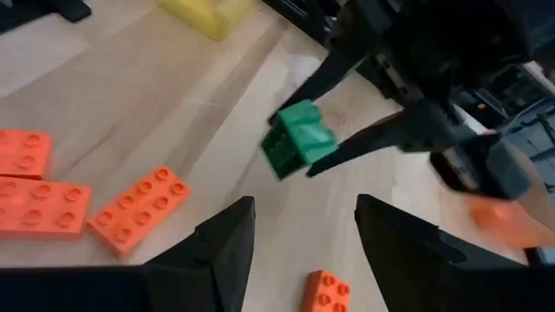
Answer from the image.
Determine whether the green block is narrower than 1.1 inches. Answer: No
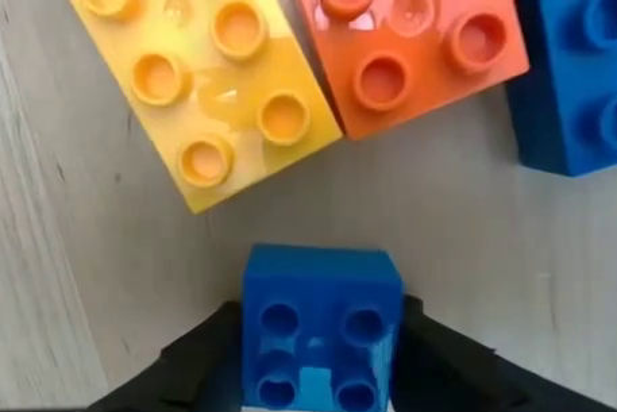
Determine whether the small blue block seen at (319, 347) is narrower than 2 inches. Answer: Yes
